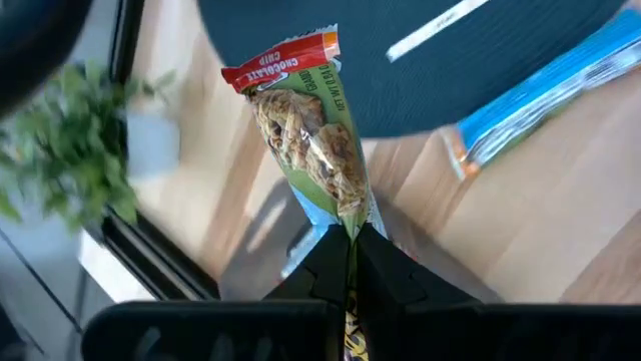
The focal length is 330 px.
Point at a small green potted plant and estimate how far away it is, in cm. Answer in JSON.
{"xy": [65, 139], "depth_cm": 26.2}
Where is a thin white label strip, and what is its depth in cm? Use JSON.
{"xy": [397, 49], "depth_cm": 24.5}
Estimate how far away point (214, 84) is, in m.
0.340
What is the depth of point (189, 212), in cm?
39.6
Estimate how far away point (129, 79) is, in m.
0.407
